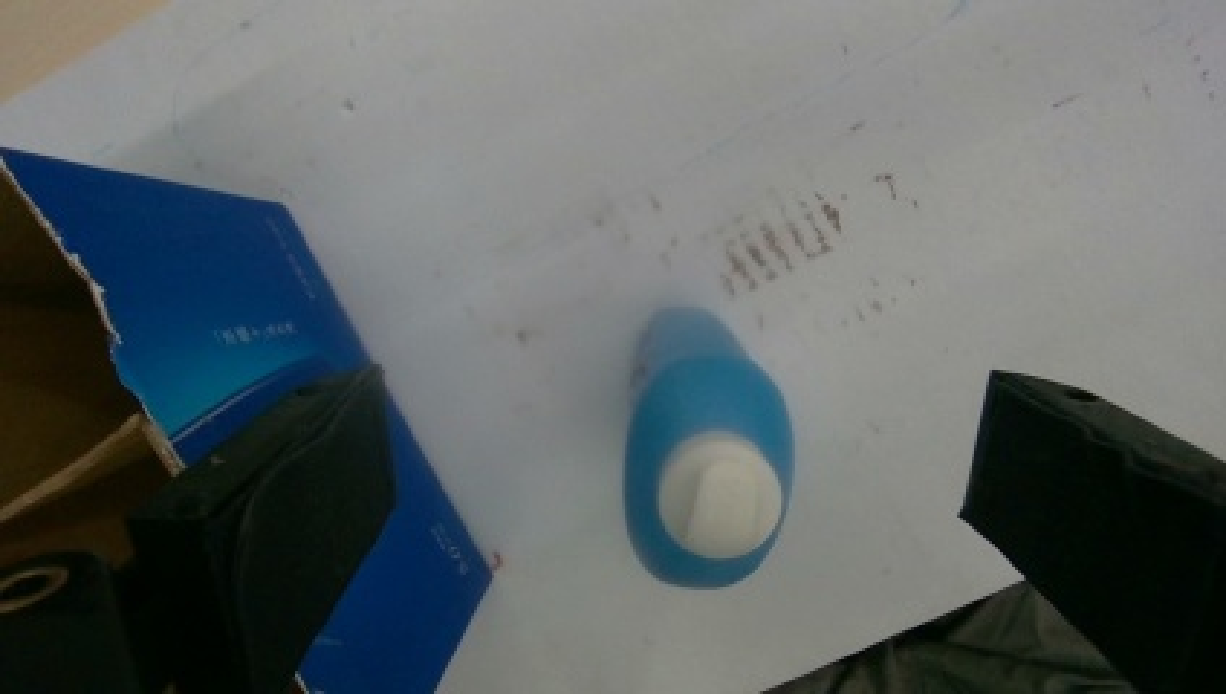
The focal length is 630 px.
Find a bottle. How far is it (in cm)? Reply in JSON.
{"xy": [706, 440], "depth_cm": 16.7}
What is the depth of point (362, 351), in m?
0.348
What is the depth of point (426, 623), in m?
0.288
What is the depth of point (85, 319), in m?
0.305
